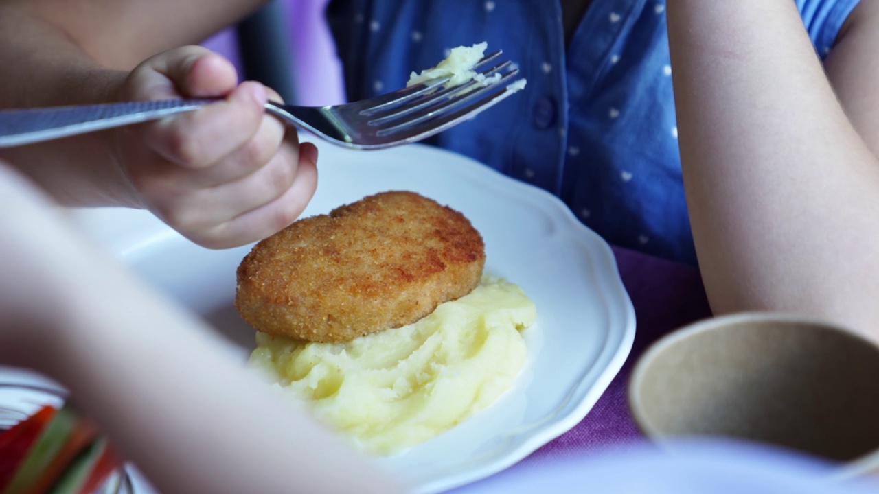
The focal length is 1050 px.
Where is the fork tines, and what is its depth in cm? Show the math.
Pixel: (443, 100)
Edges: (371, 125), (517, 74)
Size in pixels = sqrt((517 - 371)**2 + (125 - 74)**2) = 155 px
True size ~ 5.3 cm
Distance from the camera = focal length * true size / size in pixels = 1050 * 5.3 / 155 = 35.9 cm
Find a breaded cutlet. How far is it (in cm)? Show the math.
Pixel: (358, 269)
Edges: (235, 299), (482, 239)
Size in pixels = sqrt((482 - 235)**2 + (299 - 239)**2) = 254 px
True size ~ 8.7 cm
Distance from the camera = focal length * true size / size in pixels = 1050 * 8.7 / 254 = 36.0 cm
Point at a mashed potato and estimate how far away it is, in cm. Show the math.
Pixel: (408, 369)
Edges: (298, 396), (522, 340)
Size in pixels = sqrt((522 - 298)**2 + (396 - 340)**2) = 231 px
True size ~ 7.3 cm
Distance from the camera = focal length * true size / size in pixels = 1050 * 7.3 / 231 = 33.2 cm
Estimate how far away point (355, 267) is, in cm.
35.7
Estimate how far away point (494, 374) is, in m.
0.328
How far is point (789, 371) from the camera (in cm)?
23.8
